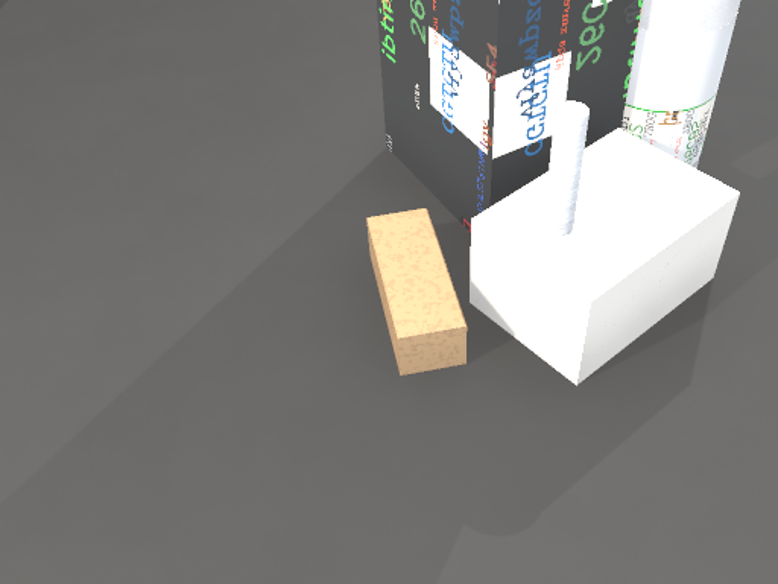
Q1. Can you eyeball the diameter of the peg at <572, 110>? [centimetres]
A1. About 1.2cm

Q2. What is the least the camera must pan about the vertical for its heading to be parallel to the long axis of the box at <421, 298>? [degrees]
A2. About 7 deg

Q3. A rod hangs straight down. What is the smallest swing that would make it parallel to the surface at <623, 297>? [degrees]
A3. About 0 deg

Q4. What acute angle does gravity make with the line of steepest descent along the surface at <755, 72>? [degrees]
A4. About 90 deg

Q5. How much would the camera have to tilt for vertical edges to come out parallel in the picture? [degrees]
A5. About 46 deg

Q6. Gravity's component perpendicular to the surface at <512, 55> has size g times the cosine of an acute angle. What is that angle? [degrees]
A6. About 90 deg

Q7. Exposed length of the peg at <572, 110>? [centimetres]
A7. About 5.7cm

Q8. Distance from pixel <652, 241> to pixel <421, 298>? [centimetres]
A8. About 9.9cm

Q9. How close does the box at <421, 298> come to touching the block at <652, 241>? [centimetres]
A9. About 1.1cm

